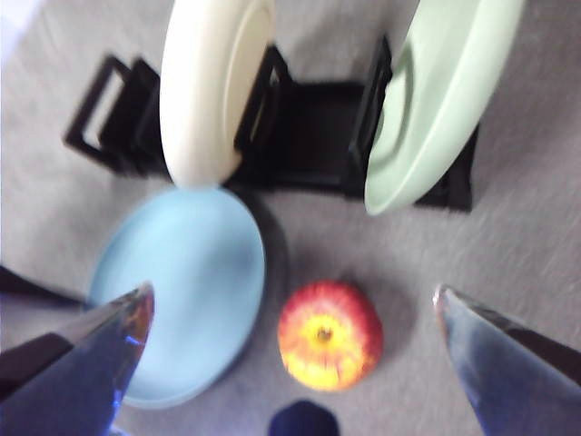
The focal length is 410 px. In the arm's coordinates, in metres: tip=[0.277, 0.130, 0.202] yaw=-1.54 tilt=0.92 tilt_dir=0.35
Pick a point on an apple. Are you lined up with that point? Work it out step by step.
Apple: pixel (329, 335)
Spot straight below the gripper: (397, 371)
Offset right in the image ≈ -0.032 m
Offset up in the image ≈ 0.015 m
Image right, in the arm's axes = (cos(yaw), sin(yaw)) = (cos(-1.54), sin(-1.54)) = (0.031, -1.000)
Image up, in the arm's axes = (-sin(yaw), cos(yaw)) = (1.000, 0.031)
Move = offset right × image right + offset up × image up = -0.032 × (0.031, -1.000) + 0.015 × (1.000, 0.031) = (0.014, 0.032) m
Goal = tip + move = (0.277, 0.130) + (0.014, 0.032) = (0.291, 0.162) m
Length of the move = √(0.014² + 0.032²) = 0.035 m
Lined up (within 0.02 m)? 0.035 ≥ 0.02, so no
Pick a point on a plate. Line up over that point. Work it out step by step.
Plate: pixel (182, 291)
Spot straight below the gripper: (397, 371)
Offset right in the image ≈ -0.192 m
Offset up in the image ≈ 0.078 m
Image right, in the arm's axes = (cos(yaw), sin(yaw)) = (cos(-1.54), sin(-1.54)) = (0.031, -1.000)
Image up, in the arm's axes = (-sin(yaw), cos(yaw)) = (1.000, 0.031)
Move = offset right × image right + offset up × image up = -0.192 × (0.031, -1.000) + 0.078 × (1.000, 0.031) = (0.072, 0.194) m
Goal = tip + move = (0.277, 0.130) + (0.072, 0.194) = (0.349, 0.324) m
Length of the move = √(0.072² + 0.194²) = 0.207 m
Lined up already (within 0.02 m)? 0.207 ≥ 0.02, so no
